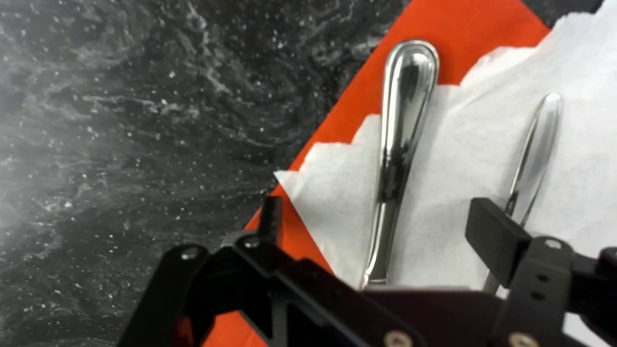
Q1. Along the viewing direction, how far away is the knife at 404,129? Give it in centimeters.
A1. It's 15.0 cm away.

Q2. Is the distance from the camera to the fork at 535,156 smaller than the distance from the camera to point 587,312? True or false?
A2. false

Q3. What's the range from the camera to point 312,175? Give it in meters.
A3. Close to 0.161 m.

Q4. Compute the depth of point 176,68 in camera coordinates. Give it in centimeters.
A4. Roughly 14.8 cm from the viewpoint.

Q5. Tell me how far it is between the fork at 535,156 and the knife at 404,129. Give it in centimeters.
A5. I'd say 5.9 cm.

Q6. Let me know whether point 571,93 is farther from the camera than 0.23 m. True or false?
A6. false

